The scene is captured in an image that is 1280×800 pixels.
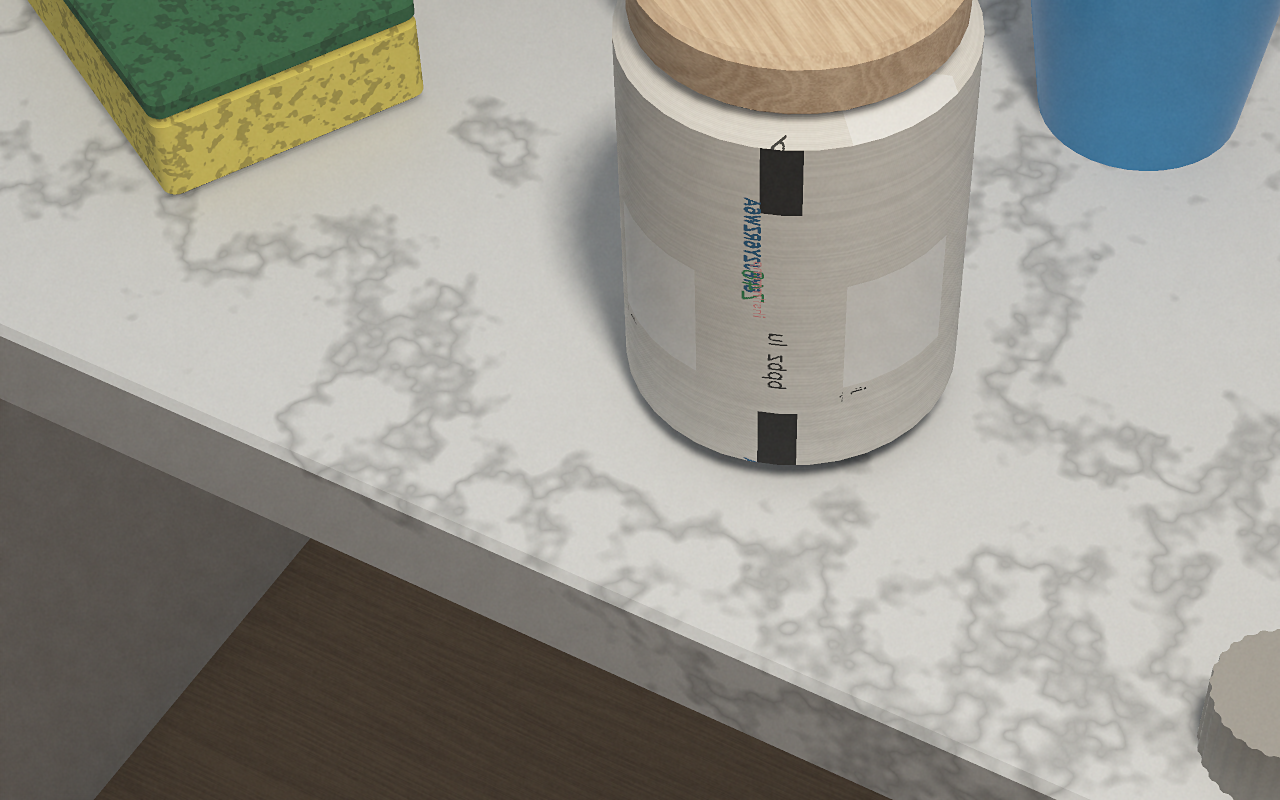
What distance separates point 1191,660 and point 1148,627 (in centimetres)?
1.2

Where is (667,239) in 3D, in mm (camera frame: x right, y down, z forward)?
(6, -34, 547)

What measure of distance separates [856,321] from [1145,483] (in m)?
0.08

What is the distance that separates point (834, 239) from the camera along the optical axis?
20.93 inches

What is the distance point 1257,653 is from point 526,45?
267 millimetres

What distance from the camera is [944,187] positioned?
0.54 meters

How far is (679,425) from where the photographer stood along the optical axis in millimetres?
589

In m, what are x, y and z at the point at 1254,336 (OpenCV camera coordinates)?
(0.144, -0.015, 0.614)

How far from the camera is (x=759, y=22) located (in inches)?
20.01

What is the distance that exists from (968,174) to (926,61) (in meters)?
0.05

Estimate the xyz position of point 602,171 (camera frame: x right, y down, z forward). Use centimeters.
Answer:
(-0.9, -5.7, 65.8)

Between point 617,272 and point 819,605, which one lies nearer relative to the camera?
point 819,605

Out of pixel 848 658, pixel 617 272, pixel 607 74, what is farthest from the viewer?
pixel 607 74

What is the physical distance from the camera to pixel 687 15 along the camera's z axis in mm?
510

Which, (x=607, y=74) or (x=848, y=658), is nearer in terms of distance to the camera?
(x=848, y=658)

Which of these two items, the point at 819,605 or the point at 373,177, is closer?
the point at 819,605

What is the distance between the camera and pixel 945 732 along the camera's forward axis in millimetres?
541

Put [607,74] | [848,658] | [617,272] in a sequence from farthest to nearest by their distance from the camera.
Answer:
[607,74] → [617,272] → [848,658]

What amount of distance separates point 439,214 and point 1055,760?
0.698ft

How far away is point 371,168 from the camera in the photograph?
0.66 meters

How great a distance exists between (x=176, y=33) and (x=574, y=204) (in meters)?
0.11

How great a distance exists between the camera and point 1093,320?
61.9 centimetres

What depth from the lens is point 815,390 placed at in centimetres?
56.5
